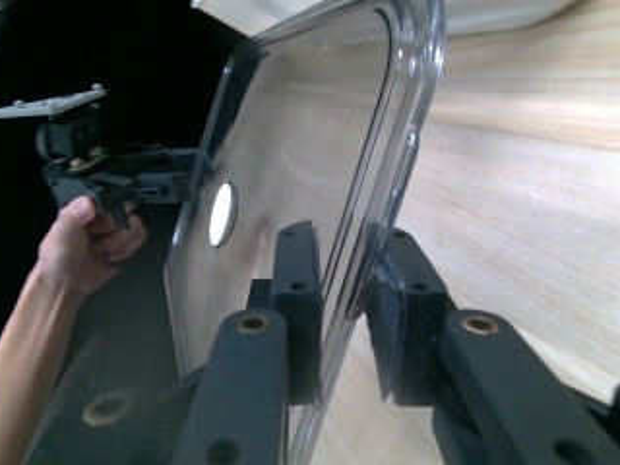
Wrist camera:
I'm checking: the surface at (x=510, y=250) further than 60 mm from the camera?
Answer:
yep
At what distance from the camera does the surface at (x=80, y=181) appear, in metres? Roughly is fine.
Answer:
0.35 m
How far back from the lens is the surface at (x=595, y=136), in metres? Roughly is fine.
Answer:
0.10 m
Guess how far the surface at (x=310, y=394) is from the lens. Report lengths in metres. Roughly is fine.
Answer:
0.08 m
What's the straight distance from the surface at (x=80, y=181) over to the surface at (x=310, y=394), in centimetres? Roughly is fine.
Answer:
34 cm
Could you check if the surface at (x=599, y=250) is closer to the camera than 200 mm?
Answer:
yep
